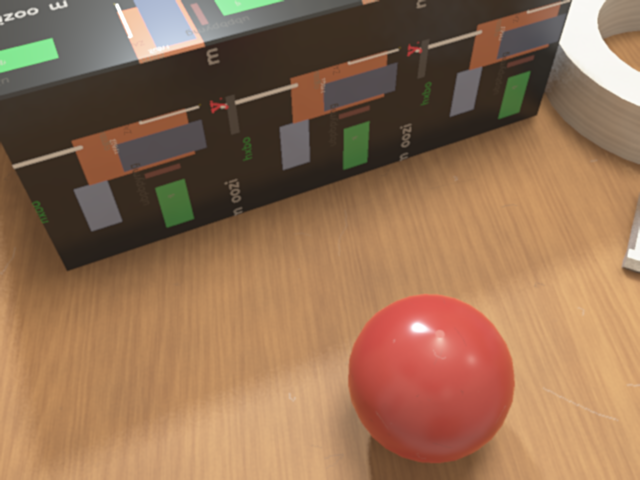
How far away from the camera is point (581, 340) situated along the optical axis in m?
0.21

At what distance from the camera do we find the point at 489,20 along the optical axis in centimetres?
22.2

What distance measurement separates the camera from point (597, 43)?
0.26 meters

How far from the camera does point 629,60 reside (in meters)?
0.29

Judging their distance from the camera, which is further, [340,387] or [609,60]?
[609,60]

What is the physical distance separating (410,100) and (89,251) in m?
0.12

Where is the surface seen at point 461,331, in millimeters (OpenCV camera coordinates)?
(34, 22, 161)

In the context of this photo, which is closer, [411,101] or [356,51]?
[356,51]

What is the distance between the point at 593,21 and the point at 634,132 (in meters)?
0.05

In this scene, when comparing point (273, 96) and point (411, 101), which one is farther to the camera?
point (411, 101)

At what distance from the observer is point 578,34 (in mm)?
266

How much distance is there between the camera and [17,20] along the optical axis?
0.630 ft

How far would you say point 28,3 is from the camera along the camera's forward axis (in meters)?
0.20

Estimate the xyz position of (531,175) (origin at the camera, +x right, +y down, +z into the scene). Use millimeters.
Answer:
(79, -24, 252)

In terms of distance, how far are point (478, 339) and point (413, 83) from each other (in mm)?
102

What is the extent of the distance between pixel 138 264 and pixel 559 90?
0.17m

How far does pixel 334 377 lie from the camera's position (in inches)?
7.91
